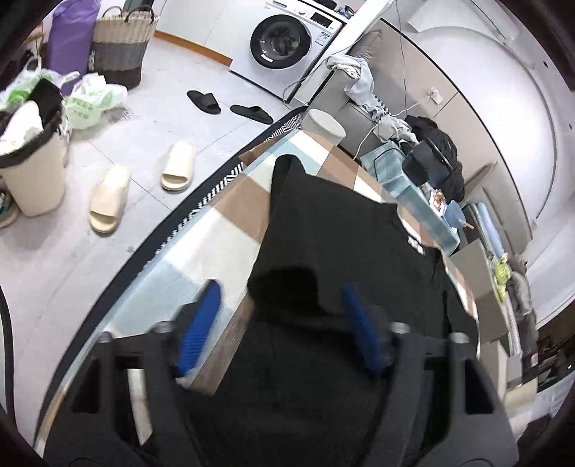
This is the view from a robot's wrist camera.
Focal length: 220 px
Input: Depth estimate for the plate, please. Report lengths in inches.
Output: No plate visible.
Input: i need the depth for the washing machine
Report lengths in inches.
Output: 60 in.
